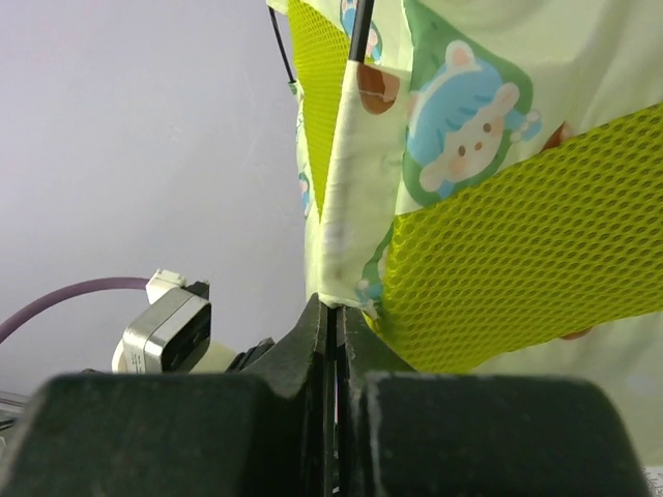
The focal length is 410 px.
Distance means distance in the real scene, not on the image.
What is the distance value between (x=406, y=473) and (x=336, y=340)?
74mm

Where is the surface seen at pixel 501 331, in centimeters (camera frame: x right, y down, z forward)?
(6.1, 2.9, 14.8)

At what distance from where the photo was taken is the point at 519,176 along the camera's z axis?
0.417ft

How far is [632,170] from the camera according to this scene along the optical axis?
0.422 ft

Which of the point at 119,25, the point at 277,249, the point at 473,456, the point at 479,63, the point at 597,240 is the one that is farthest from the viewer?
the point at 277,249

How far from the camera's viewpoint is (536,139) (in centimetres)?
12.4

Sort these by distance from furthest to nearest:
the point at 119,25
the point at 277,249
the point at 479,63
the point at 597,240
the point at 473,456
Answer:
the point at 277,249 → the point at 119,25 → the point at 597,240 → the point at 479,63 → the point at 473,456

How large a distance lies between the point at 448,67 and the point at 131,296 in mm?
576

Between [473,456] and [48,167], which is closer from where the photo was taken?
[473,456]

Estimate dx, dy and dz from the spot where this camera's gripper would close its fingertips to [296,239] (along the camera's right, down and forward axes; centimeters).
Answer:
(-5.6, -3.9, 46.0)

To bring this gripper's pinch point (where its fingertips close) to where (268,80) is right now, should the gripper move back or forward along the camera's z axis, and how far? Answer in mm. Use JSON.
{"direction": "forward", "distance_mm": 360}

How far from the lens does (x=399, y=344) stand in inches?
5.52

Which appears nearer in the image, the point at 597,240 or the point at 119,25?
the point at 597,240

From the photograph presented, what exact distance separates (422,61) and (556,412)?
10.2cm

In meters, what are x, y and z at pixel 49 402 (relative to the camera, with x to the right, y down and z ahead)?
(-0.023, 0.012, 0.033)

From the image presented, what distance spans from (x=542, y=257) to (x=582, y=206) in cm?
2.0

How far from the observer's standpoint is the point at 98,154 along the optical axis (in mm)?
485

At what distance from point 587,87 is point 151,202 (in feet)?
1.681

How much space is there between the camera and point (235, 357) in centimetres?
25.4

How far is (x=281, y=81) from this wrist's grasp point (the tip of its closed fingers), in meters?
0.441

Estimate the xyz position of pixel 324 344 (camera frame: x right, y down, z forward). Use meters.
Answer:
(-0.003, 0.021, 0.095)

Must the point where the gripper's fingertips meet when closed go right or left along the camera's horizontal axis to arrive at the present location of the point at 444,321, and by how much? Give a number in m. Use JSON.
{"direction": "right", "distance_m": 0.040}

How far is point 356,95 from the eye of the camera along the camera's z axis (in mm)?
106

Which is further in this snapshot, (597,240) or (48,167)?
(48,167)

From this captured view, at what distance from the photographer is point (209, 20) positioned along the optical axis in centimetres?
46.5

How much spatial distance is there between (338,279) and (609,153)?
9.5cm

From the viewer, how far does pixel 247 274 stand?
60.6cm
